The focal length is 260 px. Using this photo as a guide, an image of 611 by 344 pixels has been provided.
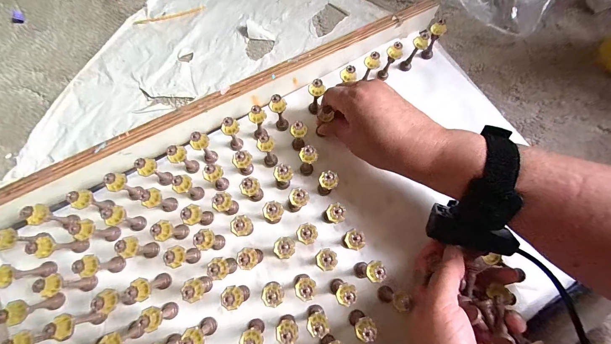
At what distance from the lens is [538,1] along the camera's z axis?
372mm

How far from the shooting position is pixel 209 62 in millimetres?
362

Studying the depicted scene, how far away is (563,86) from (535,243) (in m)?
0.289

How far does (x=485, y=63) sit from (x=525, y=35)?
7.9cm

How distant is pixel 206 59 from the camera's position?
1.190 ft

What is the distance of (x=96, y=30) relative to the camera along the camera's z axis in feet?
1.225

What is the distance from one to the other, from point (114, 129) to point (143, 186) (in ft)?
0.302

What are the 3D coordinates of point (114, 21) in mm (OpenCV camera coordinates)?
(-273, -216, 378)

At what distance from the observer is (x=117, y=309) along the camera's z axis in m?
0.256

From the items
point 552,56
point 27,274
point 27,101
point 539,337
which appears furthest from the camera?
point 552,56

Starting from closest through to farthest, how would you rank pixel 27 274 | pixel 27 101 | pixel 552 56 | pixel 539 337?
pixel 27 274 → pixel 539 337 → pixel 27 101 → pixel 552 56

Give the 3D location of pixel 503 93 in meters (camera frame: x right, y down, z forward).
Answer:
(0.273, -0.109, 0.363)

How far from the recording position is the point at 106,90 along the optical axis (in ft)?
1.118

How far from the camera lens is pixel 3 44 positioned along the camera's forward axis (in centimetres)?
36.2

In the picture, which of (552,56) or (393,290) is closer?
(393,290)

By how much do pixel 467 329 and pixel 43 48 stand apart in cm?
58.2

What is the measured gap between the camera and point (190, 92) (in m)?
0.346

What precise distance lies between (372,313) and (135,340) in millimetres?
230

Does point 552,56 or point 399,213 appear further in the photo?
point 552,56

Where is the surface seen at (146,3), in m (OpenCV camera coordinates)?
(-0.234, -0.249, 0.389)

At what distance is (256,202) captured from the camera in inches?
11.58

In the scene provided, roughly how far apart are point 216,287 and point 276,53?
0.999 ft

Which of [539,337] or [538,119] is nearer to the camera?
[539,337]
